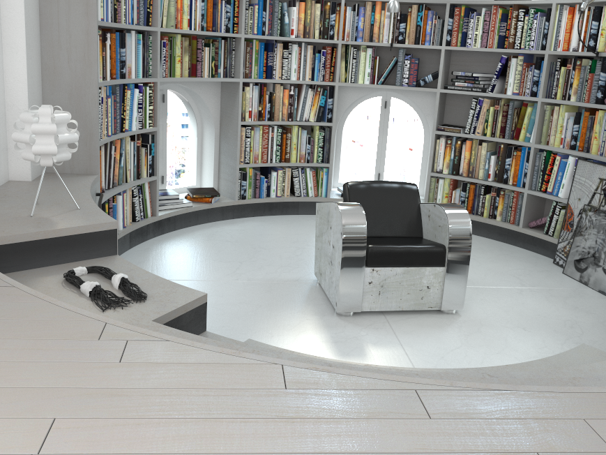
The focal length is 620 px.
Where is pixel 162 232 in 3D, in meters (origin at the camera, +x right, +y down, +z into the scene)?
(-1.17, 0.04, 5.11)

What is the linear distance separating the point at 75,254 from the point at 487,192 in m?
3.98

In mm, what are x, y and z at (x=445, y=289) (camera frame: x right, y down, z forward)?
(873, 382, 3853)

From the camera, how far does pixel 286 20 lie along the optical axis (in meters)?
5.46

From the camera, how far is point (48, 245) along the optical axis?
2.80m

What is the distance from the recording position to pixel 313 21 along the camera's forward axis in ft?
18.2

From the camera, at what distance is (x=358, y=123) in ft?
101

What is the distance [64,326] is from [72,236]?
108 cm

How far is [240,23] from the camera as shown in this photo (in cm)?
527

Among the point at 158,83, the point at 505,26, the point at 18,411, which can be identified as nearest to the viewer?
the point at 18,411

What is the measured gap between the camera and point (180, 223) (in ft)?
17.3

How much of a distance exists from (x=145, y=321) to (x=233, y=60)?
355cm

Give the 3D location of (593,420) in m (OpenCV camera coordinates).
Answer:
(0.72, 0.48, 1.59)

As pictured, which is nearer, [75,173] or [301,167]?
[75,173]

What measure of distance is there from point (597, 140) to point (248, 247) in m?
2.82

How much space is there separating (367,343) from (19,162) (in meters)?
2.31

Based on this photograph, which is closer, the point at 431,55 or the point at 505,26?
the point at 505,26

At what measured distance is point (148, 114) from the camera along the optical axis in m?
4.68

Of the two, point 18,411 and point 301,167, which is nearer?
point 18,411

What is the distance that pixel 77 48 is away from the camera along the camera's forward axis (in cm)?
374

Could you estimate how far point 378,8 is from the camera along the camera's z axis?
5559 millimetres

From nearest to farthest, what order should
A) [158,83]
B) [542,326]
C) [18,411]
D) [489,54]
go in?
[18,411] → [542,326] → [158,83] → [489,54]

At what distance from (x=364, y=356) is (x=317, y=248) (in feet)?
3.61
